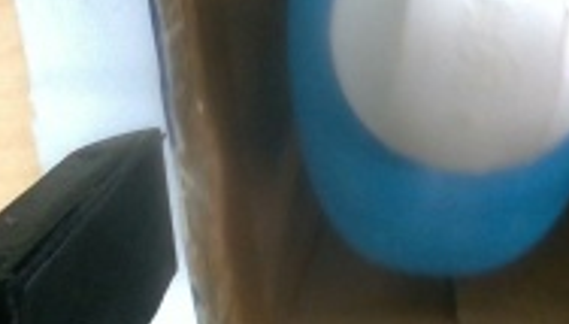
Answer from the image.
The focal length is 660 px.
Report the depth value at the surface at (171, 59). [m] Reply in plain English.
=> Measured from the camera, the surface at (171, 59) is 0.113 m away.
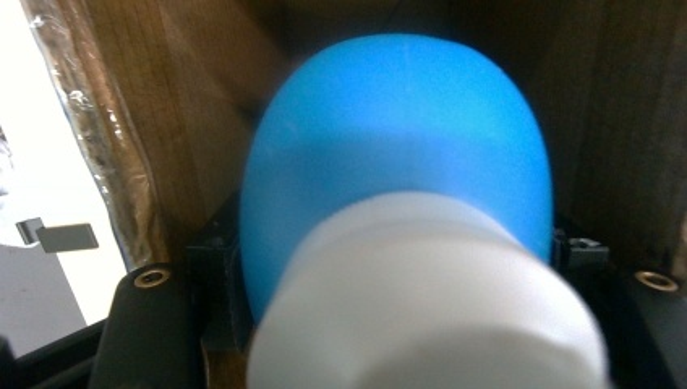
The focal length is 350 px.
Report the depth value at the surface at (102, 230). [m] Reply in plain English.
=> Measured from the camera, the surface at (102, 230) is 0.272 m away.
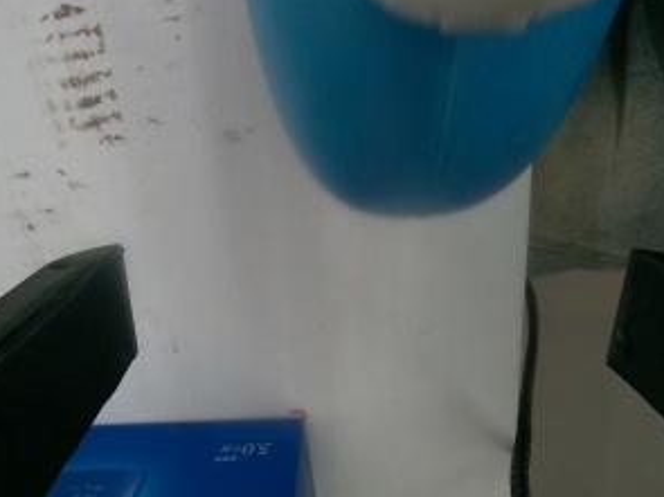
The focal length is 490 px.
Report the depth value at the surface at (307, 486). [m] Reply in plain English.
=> Measured from the camera, the surface at (307, 486) is 0.322 m away.
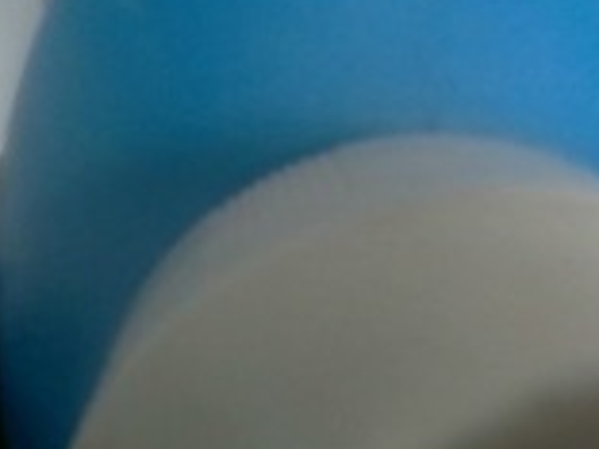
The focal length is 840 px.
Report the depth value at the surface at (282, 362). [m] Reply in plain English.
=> Measured from the camera, the surface at (282, 362) is 0.061 m away.
